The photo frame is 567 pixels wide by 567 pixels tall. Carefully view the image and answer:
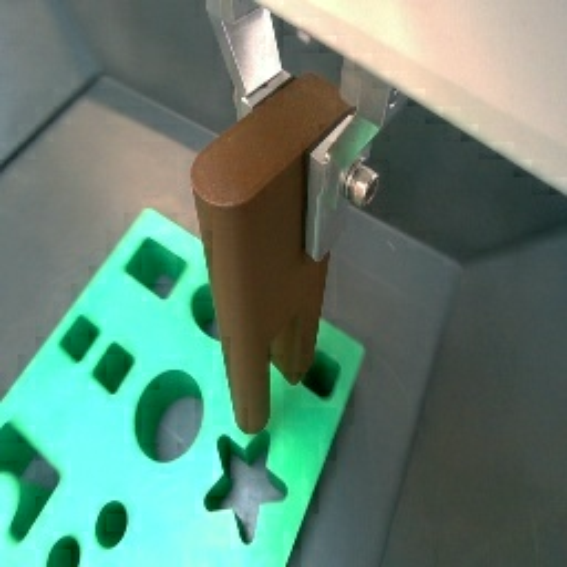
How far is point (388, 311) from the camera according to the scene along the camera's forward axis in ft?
1.139

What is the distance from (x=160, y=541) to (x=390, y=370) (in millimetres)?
217

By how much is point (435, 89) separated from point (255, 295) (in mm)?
80

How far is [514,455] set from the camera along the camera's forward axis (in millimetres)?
227

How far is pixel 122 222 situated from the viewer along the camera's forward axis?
0.399 metres

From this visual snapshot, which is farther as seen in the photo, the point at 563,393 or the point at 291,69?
the point at 291,69

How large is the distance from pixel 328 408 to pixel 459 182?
20.9 centimetres

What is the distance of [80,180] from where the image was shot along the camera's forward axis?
1.403 feet

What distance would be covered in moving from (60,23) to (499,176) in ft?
1.837

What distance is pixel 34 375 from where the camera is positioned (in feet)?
0.897

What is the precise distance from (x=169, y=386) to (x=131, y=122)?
312 millimetres

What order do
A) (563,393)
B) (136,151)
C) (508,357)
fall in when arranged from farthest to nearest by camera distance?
1. (136,151)
2. (508,357)
3. (563,393)

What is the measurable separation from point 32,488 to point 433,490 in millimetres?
298

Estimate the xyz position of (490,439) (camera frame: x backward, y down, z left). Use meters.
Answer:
(-0.244, 0.084, -0.152)

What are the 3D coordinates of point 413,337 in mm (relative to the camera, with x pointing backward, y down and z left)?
(-335, 40, -132)

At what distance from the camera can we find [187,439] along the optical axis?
0.296 meters

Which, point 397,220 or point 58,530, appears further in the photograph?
point 397,220

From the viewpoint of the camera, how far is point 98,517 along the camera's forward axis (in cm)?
23.3

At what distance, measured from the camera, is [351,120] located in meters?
0.113

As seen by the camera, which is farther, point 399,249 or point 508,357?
point 399,249

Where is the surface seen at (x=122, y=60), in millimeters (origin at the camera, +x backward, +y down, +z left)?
(-476, -232, 214)

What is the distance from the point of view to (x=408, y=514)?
25.8 cm

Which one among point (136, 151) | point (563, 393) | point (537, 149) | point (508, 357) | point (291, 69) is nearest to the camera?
point (537, 149)
